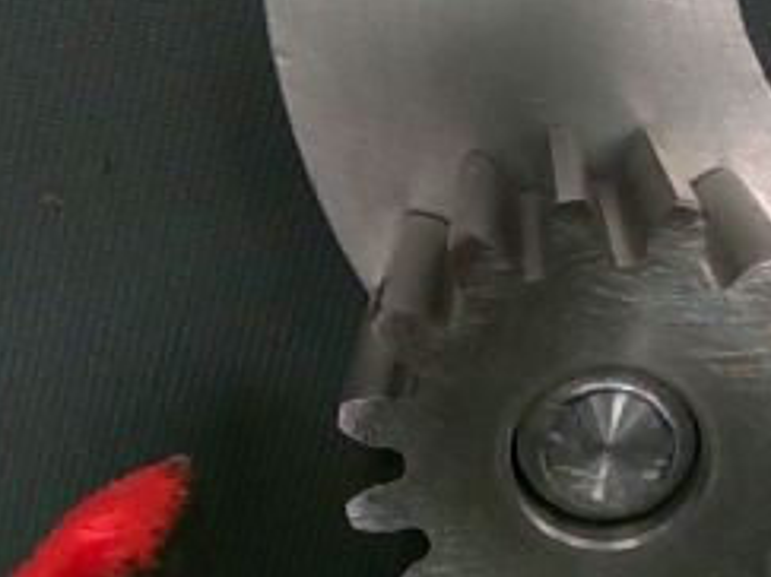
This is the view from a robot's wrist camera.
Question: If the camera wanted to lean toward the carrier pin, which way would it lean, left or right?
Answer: Right.

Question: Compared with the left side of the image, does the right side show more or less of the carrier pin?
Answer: More.

